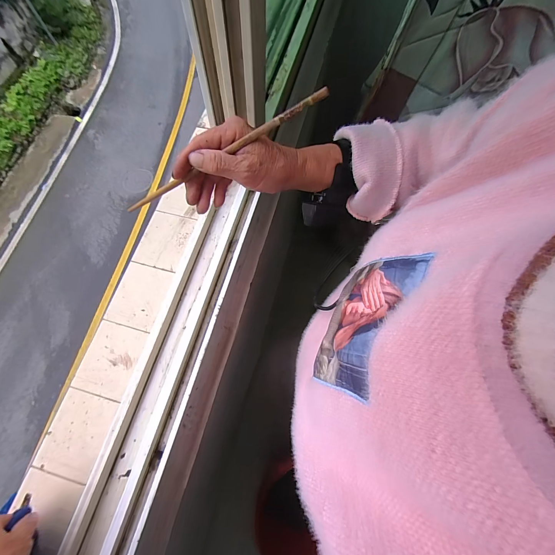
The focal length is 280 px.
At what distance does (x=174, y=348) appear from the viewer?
389 millimetres

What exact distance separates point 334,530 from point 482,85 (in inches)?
32.88

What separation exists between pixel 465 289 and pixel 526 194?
0.268 feet

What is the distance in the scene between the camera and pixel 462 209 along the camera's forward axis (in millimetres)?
190

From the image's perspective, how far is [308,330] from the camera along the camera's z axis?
0.386 metres

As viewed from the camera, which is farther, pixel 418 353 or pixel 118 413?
pixel 118 413

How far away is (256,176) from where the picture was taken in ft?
0.884

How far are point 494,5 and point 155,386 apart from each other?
0.885 metres

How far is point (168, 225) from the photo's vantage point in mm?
477

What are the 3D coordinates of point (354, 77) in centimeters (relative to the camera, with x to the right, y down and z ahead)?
(22.1, -57.1, 78.7)

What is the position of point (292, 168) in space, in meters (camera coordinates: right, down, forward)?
(0.015, -0.111, 0.282)

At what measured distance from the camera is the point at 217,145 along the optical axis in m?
0.268

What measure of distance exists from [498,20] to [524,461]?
77.2 centimetres

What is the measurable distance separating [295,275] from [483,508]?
123.4 centimetres

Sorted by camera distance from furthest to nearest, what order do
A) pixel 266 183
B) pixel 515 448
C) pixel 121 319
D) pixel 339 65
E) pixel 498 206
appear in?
pixel 339 65 > pixel 121 319 > pixel 266 183 > pixel 498 206 > pixel 515 448

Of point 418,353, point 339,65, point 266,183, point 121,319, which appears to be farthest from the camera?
point 339,65

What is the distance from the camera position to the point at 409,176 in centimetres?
30.0

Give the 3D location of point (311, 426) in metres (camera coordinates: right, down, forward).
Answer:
(0.030, 0.132, 0.245)

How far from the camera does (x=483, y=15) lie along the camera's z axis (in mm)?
535

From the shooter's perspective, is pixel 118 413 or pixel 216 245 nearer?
pixel 118 413

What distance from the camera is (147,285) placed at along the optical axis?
44.2 cm

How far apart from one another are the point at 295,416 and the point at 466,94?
782mm

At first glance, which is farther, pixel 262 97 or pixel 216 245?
pixel 216 245
